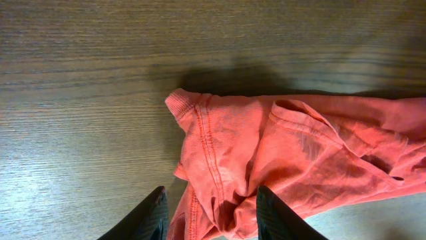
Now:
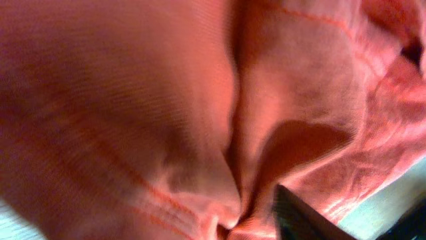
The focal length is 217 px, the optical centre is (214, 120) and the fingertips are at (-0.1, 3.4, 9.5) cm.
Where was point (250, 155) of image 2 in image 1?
[259, 168]
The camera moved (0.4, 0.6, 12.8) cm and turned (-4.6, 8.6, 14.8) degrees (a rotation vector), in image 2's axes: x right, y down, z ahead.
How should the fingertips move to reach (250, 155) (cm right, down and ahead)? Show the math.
In image 1: (259, 168)
Lens distortion: small
Corrected for the turn = (259, 168) rotated by (4.6, -8.6, -14.8) degrees = (234, 141)
Parallax in x = 234 - 250 = -16 px
Pixels from centre = 234 - 214 = 20 px
Depth = (focal length * move right - pixels from centre * move ahead) / parallax = (217 * 0.4 - 20 * 12.8) / (-16) = (86.8 - 256) / (-16) = -169.2 / (-16) = 10.6 cm
Right of the camera = (x - centre x) * depth / focal length = (250 - 214) * 10.6 / 217 = 1.8 cm
Down from the camera = (y - centre y) * depth / focal length = (155 - 120) * 10.6 / 217 = 1.7 cm
Offset = (right, down, depth) - fingertips = (1.8, 1.7, 10.6) - (-0.1, 3.4, 9.5) = (1.9, -1.7, 1.1) cm
Is that point where the fingertips would close? no
